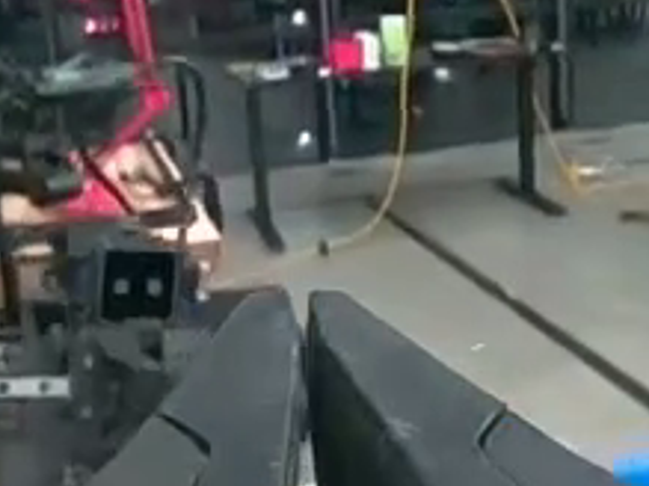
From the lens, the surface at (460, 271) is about 414 centimetres away.
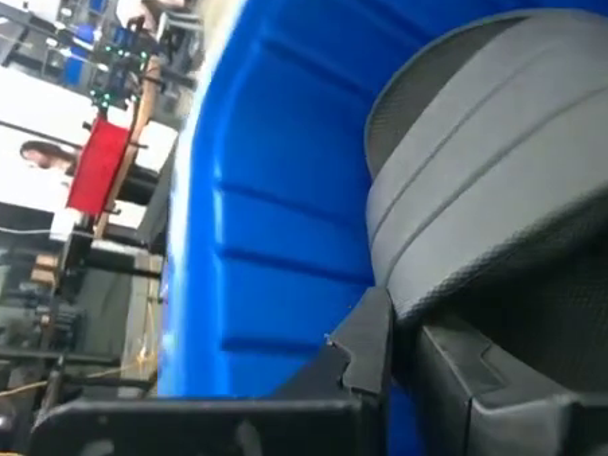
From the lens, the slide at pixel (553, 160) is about 8 centimetres away.
